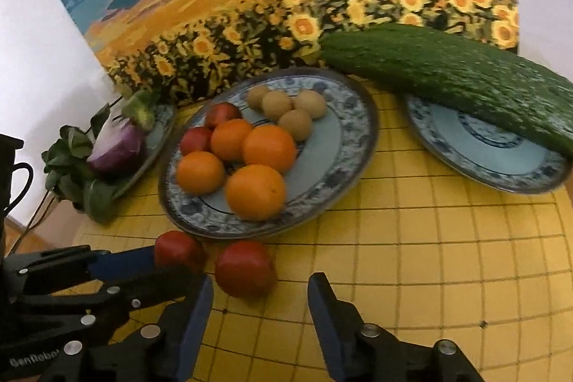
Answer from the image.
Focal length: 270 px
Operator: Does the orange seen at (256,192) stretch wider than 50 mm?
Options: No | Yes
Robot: No
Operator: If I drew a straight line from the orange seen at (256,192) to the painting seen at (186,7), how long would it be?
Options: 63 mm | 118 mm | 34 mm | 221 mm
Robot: 221 mm
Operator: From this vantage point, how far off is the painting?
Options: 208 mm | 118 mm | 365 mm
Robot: 208 mm
